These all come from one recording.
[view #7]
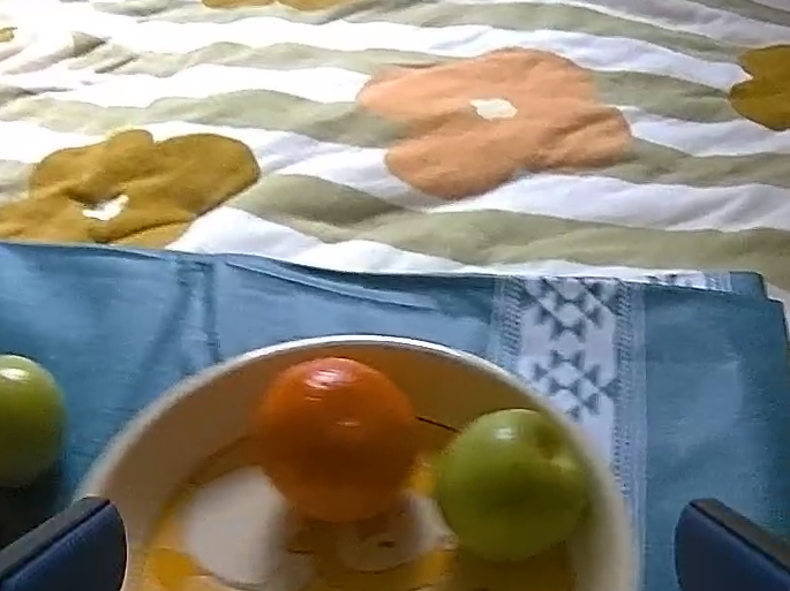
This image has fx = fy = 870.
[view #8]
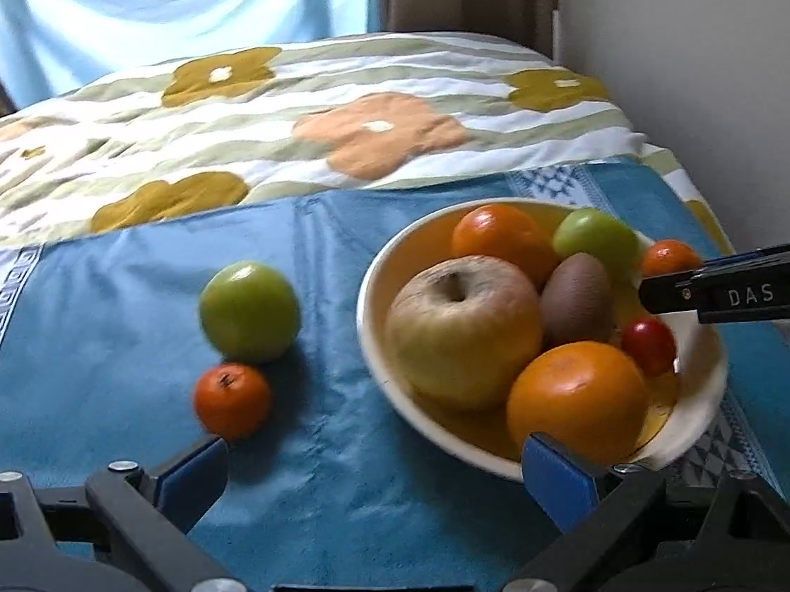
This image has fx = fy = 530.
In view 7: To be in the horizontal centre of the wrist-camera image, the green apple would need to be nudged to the left.
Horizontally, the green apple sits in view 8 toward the left.
